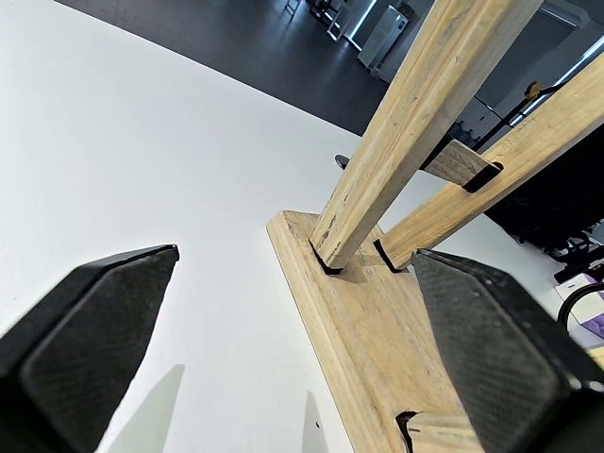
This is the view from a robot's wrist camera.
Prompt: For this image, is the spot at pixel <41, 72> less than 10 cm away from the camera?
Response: no

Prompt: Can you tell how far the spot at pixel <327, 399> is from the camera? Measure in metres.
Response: 0.189 m

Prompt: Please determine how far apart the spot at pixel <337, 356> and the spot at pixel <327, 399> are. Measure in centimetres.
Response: 2.9 cm

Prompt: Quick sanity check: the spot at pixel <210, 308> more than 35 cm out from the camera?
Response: no

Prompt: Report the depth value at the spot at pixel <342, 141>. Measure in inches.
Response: 20.1 in

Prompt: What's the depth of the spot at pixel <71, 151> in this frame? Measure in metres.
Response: 0.201 m

